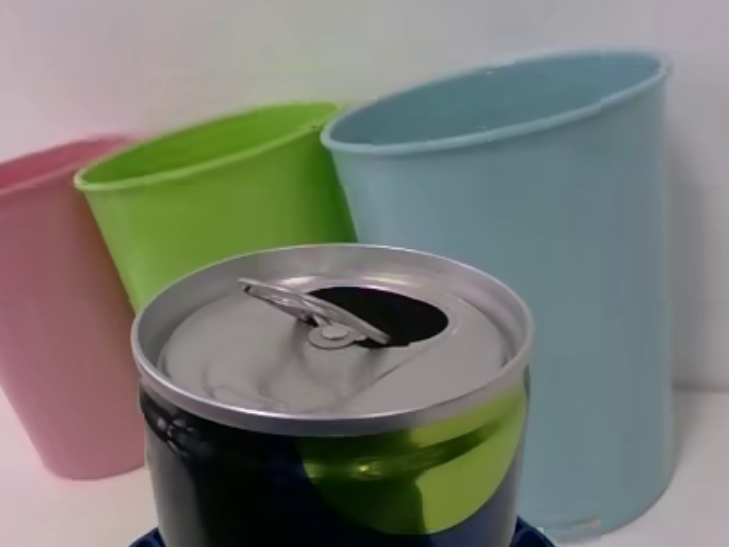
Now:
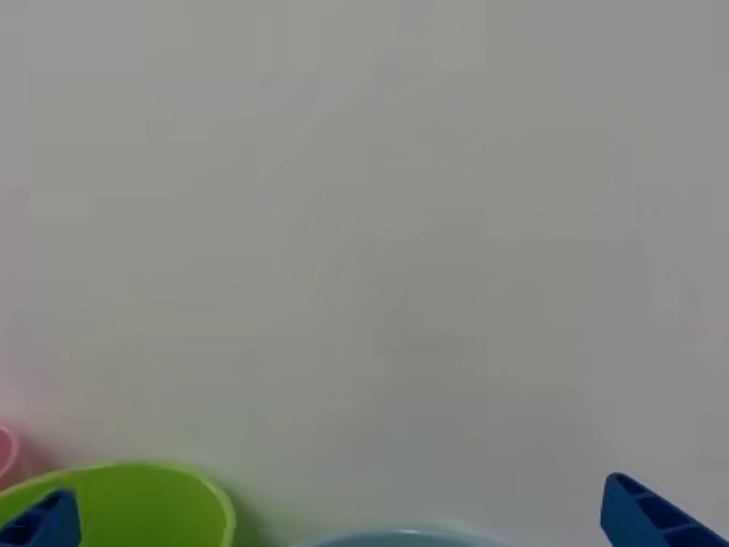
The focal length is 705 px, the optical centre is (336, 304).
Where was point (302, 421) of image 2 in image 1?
[374, 17]
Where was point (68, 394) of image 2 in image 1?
[154, 89]
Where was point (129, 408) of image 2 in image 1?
[214, 77]
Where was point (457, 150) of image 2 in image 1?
out of view
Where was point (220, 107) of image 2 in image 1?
out of view
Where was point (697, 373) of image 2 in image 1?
out of view
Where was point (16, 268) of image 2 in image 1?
out of view
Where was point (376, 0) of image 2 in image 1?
out of view
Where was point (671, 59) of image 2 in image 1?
out of view
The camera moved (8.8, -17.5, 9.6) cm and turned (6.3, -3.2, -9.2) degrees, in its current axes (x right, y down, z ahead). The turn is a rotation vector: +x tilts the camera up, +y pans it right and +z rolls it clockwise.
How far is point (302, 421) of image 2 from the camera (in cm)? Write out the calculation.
In image 1: (374, 17)
Lens distortion: small
Without the rotation = (374, 17) rotated by (-6.3, 3.2, 9.2) degrees = (449, 114)
Shift in y = 114 - 421 = -307 px
Pixels from centre = 114 - 304 = -190 px
Depth = (focal length * move down - pixels from centre * move ahead) / shift = (705 * (-17.5) - (-190) * 9.6) / (-307) = (-12337.5 - (-1824)) / (-307) = -10513.5 / (-307) = 34.2 cm
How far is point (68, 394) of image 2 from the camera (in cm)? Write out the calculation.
In image 1: (154, 89)
Lens distortion: small
Without the rotation = (154, 89) rotated by (-6.3, 3.2, 9.2) degrees = (229, 151)
Shift in y = 151 - 394 = -243 px
Pixels from centre = 151 - 304 = -153 px
Depth = (focal length * move down - pixels from centre * move ahead) / shift = (705 * (-17.5) - (-153) * 9.6) / (-243) = (-12337.5 - (-1468.8)) / (-243) = -10868.7 / (-243) = 44.7 cm
